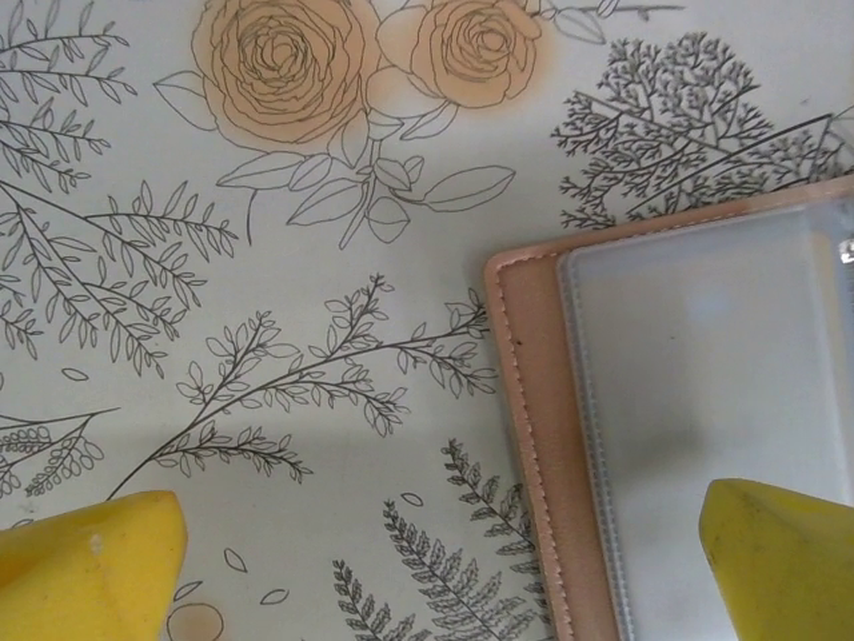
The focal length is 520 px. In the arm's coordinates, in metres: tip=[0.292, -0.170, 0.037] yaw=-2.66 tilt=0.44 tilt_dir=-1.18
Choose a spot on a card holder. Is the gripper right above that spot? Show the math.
Card holder: pixel (674, 347)
Where the gripper would land: (436, 472)
Gap right in the picture ≈ 0.054 m
Gap up in the picture ≈ 0.027 m
Picture right, in the arm's axes = (cos(yaw), sin(yaw)) = (cos(-2.66), sin(-2.66)) = (-0.886, -0.463)
Picture up, in the arm's axes = (-sin(yaw), cos(yaw)) = (0.463, -0.886)
Move = gap right × picture right + gap up × picture up = 0.054 × (-0.886, -0.463) + 0.027 × (0.463, -0.886) = (-0.035, -0.049) m
Goal = tip + move = (0.292, -0.170) + (-0.035, -0.049) = (0.257, -0.219) m
Distance to move = √((-0.035)² + (-0.049)²) = 0.060 m
Lined up (within 0.02 m)? 0.060 ≥ 0.02, so no
